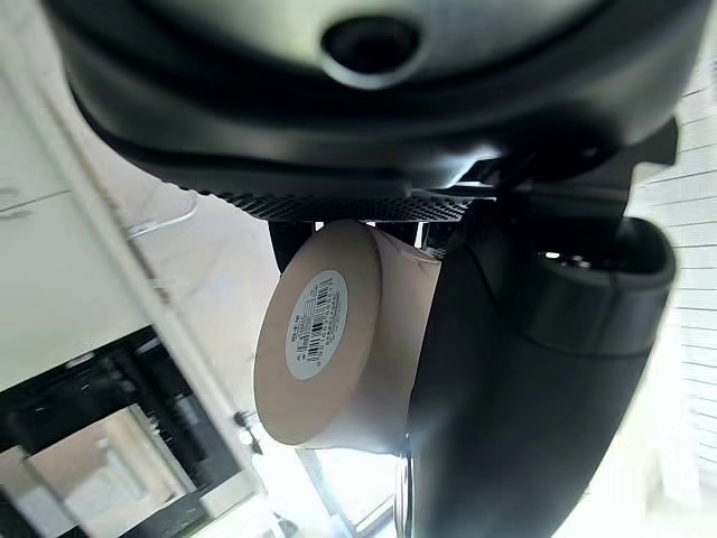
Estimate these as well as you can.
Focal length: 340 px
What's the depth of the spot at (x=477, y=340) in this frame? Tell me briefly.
Estimated at 0.062 m.
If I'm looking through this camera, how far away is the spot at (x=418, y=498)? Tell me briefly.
Roughly 0.079 m from the viewpoint.
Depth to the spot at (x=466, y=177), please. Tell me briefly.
0.062 m.
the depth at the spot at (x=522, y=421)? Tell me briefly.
Maybe 0.061 m.
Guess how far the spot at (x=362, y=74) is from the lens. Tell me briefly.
It's 0.046 m away.
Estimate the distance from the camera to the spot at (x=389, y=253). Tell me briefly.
The depth is 0.093 m.
